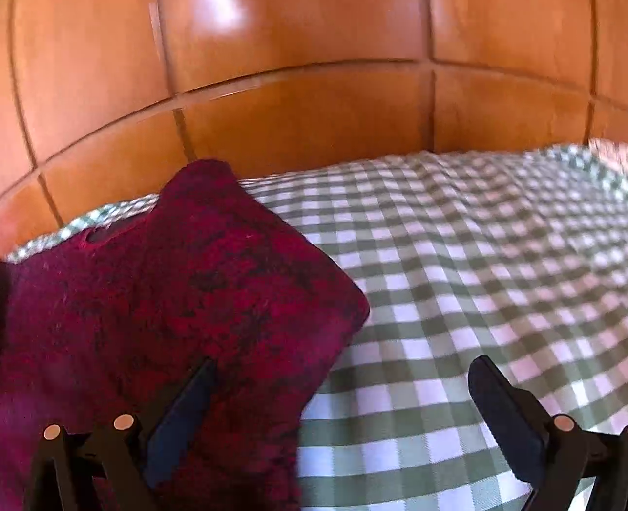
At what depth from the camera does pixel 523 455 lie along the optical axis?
2.18 inches

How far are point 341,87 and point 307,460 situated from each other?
459 mm

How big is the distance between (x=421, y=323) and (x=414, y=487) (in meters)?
0.10

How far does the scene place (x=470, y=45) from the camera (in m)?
0.35

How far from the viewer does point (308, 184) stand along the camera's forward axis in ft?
1.15

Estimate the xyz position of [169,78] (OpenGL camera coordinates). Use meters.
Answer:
(-0.235, 0.279, -0.377)

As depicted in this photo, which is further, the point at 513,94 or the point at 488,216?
the point at 513,94

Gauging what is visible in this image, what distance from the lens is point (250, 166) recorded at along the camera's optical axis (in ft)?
1.59

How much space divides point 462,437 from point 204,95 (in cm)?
50.6

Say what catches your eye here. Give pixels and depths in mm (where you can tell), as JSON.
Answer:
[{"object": "checked bedspread", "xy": [514, 265], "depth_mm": 206}, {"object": "crimson sweater", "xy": [157, 299]}]

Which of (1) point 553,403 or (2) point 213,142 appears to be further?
(2) point 213,142

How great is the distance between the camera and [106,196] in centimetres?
48.8

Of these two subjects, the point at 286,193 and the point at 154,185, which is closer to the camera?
the point at 286,193

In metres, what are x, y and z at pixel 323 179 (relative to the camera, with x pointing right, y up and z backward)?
(0.010, 0.092, -0.357)

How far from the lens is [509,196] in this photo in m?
0.28

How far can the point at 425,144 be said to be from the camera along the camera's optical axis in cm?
46.8

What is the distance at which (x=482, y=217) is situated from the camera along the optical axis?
0.869ft

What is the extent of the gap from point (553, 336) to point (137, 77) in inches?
23.78
